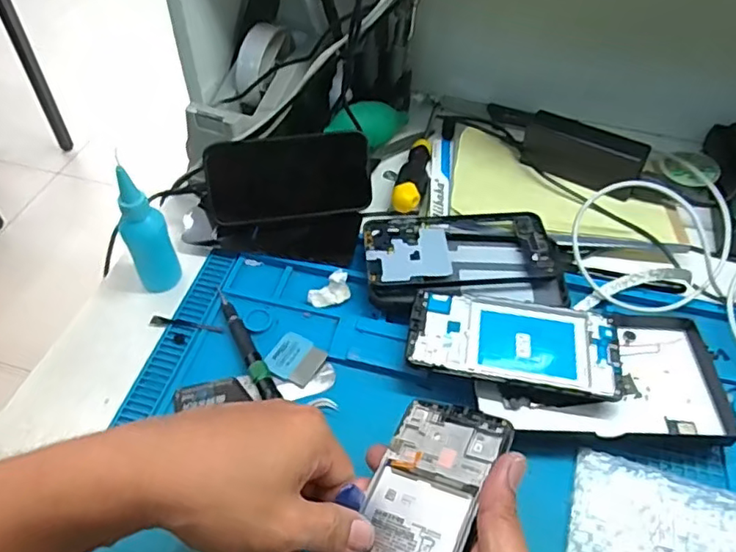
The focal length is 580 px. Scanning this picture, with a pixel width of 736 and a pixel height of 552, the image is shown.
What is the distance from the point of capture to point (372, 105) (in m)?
0.617

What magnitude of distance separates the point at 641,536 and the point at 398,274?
25.3 cm

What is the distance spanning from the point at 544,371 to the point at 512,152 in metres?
0.284

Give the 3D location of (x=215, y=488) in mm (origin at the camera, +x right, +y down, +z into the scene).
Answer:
(-71, 98, 267)

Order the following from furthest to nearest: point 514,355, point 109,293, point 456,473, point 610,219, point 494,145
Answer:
point 494,145 > point 610,219 > point 109,293 > point 514,355 > point 456,473

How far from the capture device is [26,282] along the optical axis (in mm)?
1552

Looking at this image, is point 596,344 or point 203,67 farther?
point 203,67

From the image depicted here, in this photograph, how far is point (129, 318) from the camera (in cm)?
48.1

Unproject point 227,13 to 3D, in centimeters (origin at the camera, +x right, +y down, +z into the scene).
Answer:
(-14.2, -26.5, 58.3)

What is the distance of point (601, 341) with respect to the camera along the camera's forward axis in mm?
445

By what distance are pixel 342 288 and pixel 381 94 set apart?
0.828ft

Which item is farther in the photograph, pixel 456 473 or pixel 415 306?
pixel 415 306

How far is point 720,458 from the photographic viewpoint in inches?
16.48

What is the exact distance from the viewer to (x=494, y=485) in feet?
1.007

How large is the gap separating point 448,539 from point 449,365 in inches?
5.49

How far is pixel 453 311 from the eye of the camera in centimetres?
46.2

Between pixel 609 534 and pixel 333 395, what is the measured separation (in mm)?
208

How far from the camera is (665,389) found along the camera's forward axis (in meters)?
0.442

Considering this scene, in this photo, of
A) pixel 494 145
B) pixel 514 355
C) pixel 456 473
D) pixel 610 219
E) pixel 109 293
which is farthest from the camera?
pixel 494 145

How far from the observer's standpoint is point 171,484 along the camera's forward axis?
0.261 m

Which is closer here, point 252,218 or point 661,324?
point 661,324

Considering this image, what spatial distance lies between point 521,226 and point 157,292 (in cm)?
33.0

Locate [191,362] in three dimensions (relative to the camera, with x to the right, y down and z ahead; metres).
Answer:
(-0.141, 0.069, 0.460)
